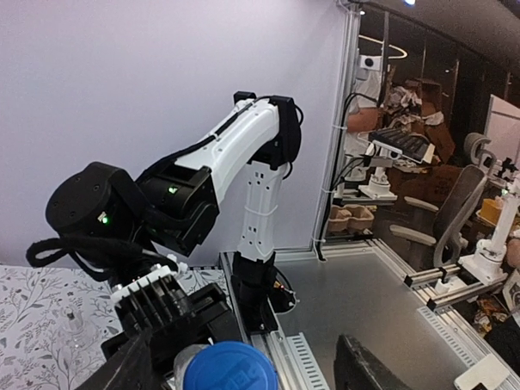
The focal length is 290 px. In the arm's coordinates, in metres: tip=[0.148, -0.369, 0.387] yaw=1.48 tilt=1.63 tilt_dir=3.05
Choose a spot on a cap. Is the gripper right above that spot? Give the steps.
Cap: pixel (230, 380)
Spot straight below the gripper: below the picture
Gap right in the picture ≈ -0.005 m
Gap up in the picture ≈ -0.016 m (measured in the arm's xy plane; from this camera angle, the point appears above the landing spot)
Picture right, in the arm's axes = (cos(yaw), sin(yaw)) = (cos(1.48), sin(1.48)) = (0.091, 0.996)
Picture up, in the arm's axes = (-sin(yaw), cos(yaw)) = (-0.996, 0.091)
Move = gap right × picture right + gap up × picture up = -0.005 × (0.091, 0.996) + (-0.016) × (-0.996, 0.091) = (0.015, -0.006) m
Goal = tip + move = (0.148, -0.369) + (0.015, -0.006) = (0.163, -0.375) m
Length of the move = √(0.015² + (-0.006)²) = 0.016 m
Lined up (within 0.02 m)? 0.016 < 0.02, so yes
